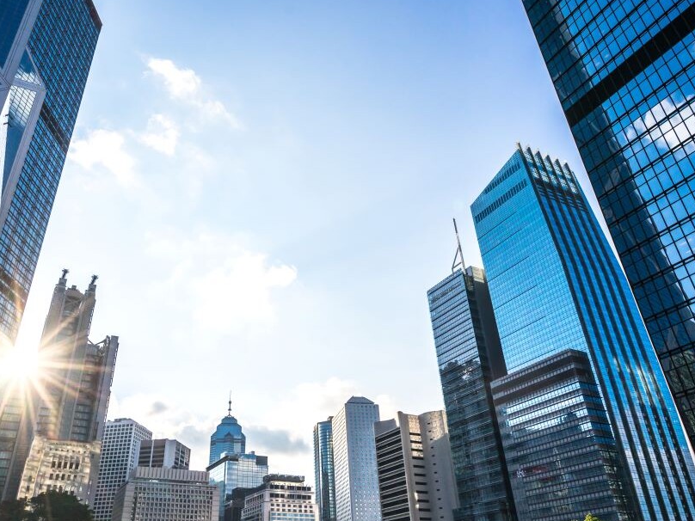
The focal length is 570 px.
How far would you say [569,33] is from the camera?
74729 millimetres

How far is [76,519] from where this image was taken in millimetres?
57792

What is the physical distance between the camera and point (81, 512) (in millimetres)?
58646

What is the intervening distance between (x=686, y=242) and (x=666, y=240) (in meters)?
2.17

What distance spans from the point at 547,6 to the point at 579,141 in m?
21.4

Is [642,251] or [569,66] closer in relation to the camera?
[642,251]

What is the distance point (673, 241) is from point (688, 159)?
8.14 m

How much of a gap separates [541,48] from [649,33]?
1706 centimetres

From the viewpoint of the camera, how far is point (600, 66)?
227 ft

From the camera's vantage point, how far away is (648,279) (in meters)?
60.4

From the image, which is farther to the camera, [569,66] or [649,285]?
[569,66]

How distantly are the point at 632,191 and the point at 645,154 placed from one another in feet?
13.2

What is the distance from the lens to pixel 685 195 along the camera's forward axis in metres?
58.0

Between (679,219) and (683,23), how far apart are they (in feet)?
67.9

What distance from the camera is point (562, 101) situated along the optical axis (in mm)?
74531

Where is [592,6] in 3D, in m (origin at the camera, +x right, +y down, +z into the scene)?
(29.75, -31.20, 72.21)

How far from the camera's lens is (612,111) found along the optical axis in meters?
67.2

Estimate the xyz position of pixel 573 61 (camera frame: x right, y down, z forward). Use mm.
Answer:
(27999, -24951, 73564)

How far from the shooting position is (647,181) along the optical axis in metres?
61.8

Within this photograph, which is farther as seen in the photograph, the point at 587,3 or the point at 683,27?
the point at 587,3

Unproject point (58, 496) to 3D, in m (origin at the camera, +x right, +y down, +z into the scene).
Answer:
(-30.95, 25.17, 58.90)
